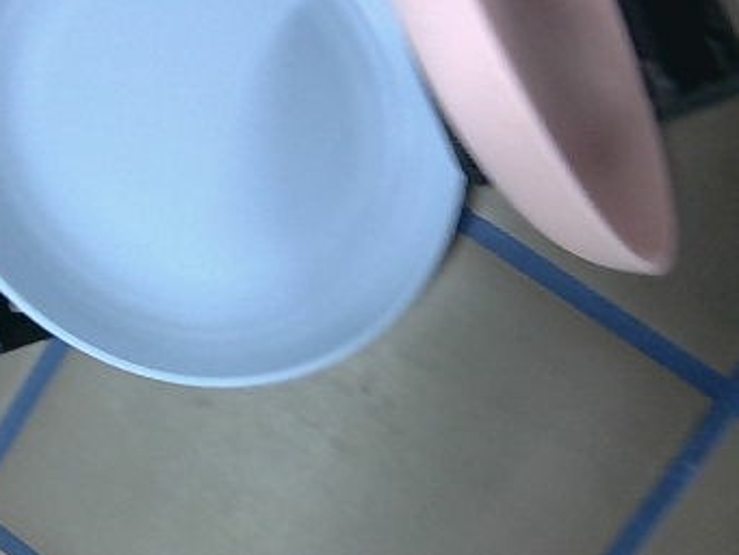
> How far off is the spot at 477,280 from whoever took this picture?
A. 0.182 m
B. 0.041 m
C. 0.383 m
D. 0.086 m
C
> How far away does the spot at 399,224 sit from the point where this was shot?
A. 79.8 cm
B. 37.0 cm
B
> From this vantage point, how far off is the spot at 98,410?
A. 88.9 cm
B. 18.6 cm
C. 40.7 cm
C
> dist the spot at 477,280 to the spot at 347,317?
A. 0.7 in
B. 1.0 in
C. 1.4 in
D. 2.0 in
D
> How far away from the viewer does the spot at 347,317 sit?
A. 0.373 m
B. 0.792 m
A
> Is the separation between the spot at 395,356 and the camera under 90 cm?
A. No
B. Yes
B
